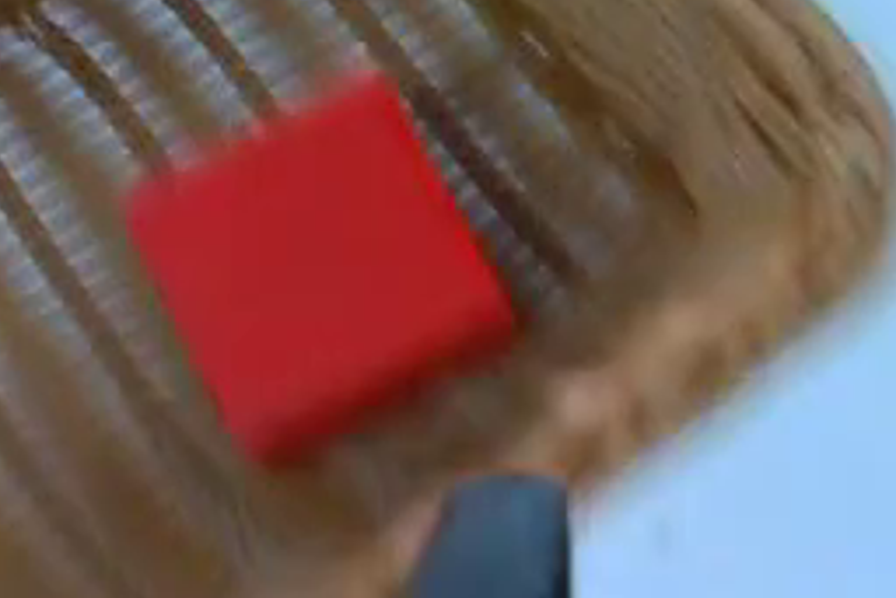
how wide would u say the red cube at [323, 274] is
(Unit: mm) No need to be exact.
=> approx. 61 millimetres
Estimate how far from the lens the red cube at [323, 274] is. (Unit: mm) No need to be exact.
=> approx. 433 millimetres
